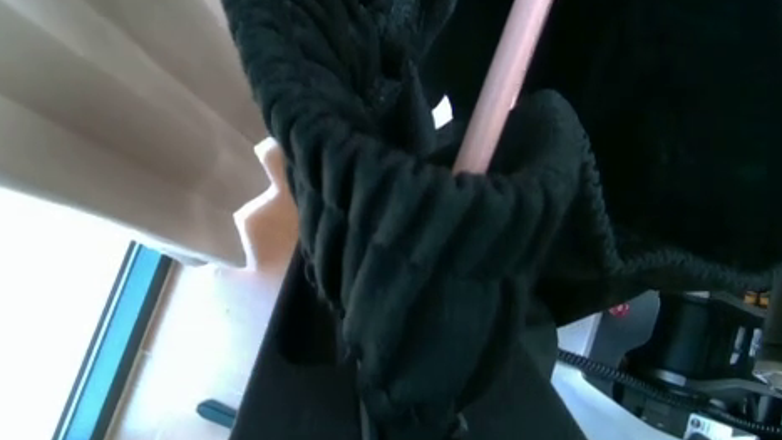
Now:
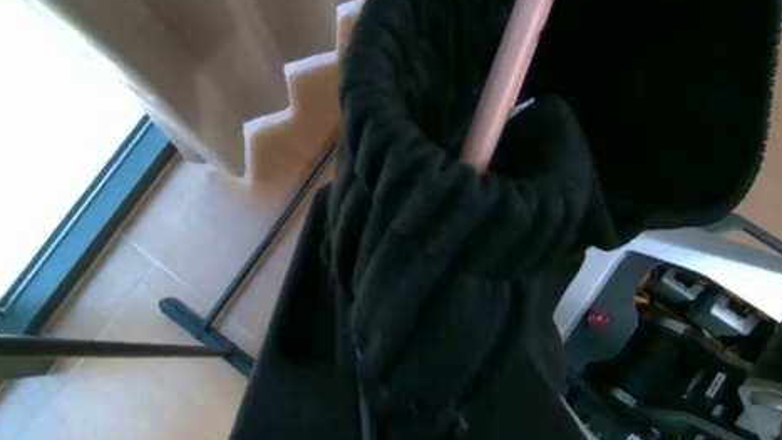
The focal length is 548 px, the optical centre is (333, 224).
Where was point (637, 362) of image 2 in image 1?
[672, 338]
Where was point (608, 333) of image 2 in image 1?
[633, 320]
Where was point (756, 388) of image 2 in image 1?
[765, 372]
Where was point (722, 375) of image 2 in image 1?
[758, 331]
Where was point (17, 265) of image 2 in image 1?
[54, 411]
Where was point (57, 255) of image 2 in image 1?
[89, 390]
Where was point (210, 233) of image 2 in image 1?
[226, 326]
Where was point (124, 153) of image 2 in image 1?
[125, 274]
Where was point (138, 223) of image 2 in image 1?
[156, 336]
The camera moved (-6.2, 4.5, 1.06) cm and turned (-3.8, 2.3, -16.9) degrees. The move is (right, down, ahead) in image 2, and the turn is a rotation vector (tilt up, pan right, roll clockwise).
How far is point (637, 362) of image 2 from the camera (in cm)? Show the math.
In image 1: (672, 338)
Lens distortion: small
With the camera's turn undone = (672, 338) rotated by (3.8, -2.3, 16.9) degrees = (597, 385)
Shift in x = 597 - 637 = -40 px
Pixels from centre = 597 - 333 = 264 px
Depth = (focal length * move right - pixels from centre * move ahead) / shift = (548 * (-6.2) - 264 * 1.06) / (-40) = (-3397.6 - 279.84) / (-40) = -3677.44 / (-40) = 91.9 cm
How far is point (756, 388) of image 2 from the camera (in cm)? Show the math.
In image 1: (765, 372)
Lens distortion: small
With the camera's turn undone = (765, 372) rotated by (3.8, -2.3, 16.9) degrees = (669, 440)
Shift in x = 669 - 756 = -87 px
Pixels from centre = 669 - 333 = 336 px
Depth = (focal length * move right - pixels from centre * move ahead) / shift = (548 * (-6.2) - 336 * 1.06) / (-87) = (-3397.6 - 356.16) / (-87) = -3753.76 / (-87) = 43.1 cm
